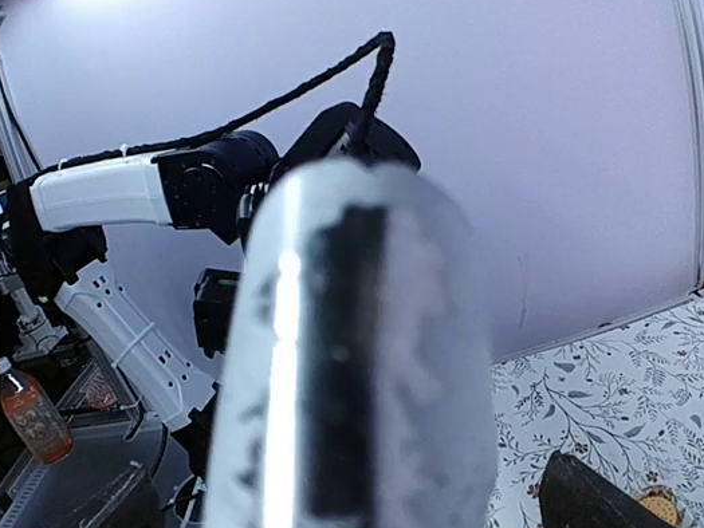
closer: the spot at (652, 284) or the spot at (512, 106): The spot at (512, 106).
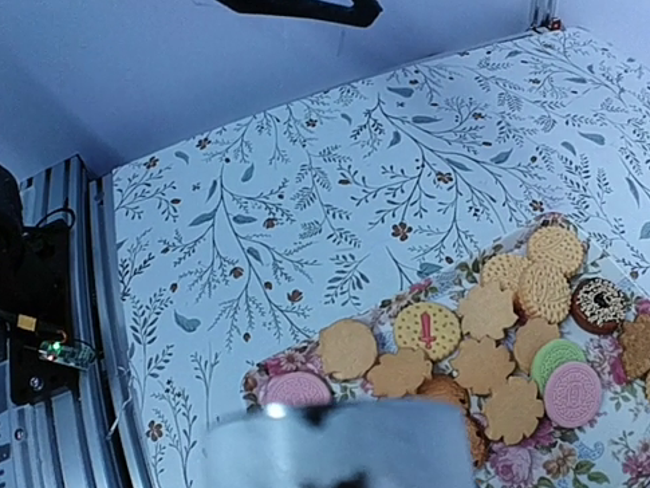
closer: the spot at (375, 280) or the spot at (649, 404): The spot at (649, 404).
